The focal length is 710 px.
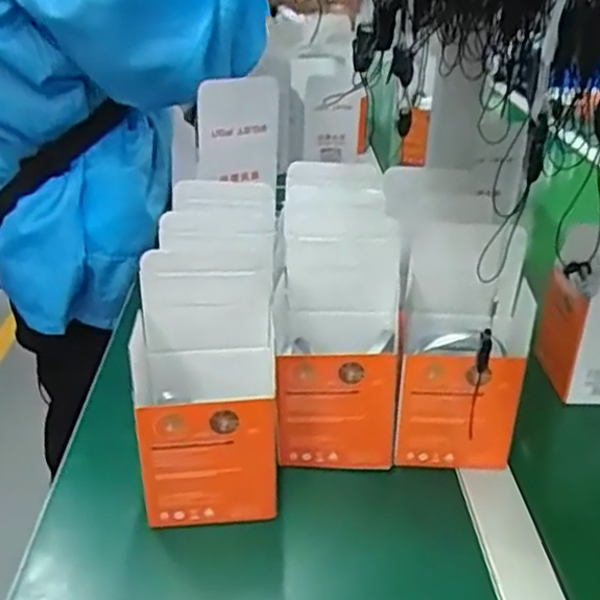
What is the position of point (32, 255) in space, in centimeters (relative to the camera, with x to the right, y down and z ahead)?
(-28.6, -4.8, 77.0)

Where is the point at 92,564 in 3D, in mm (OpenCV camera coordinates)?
(-137, 174, 463)

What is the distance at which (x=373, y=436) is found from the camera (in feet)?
1.71

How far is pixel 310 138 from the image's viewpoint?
3.529ft

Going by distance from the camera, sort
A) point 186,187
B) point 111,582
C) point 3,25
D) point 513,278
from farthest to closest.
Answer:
1. point 3,25
2. point 186,187
3. point 513,278
4. point 111,582

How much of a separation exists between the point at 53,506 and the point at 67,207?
1.225ft

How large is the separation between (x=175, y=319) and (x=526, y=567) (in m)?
0.28

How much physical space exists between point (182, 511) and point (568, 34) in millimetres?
361

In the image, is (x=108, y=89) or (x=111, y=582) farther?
(x=108, y=89)

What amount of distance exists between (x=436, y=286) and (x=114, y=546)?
293 millimetres

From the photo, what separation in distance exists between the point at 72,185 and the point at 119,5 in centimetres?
23.4

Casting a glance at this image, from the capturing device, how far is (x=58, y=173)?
2.502ft

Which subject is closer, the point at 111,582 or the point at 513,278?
the point at 111,582

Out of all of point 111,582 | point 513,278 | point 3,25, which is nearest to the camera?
point 111,582

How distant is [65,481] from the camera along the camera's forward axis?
50.9 cm

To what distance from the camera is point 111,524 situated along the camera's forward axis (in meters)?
0.48

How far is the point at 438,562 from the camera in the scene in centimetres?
50.9

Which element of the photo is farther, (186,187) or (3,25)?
(3,25)

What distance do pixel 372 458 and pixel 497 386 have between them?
108mm

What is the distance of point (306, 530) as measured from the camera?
20.54 inches

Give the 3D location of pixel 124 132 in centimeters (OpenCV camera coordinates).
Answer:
(-18.7, -17.9, 77.3)

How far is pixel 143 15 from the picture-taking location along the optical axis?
590 millimetres

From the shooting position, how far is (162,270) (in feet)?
1.50
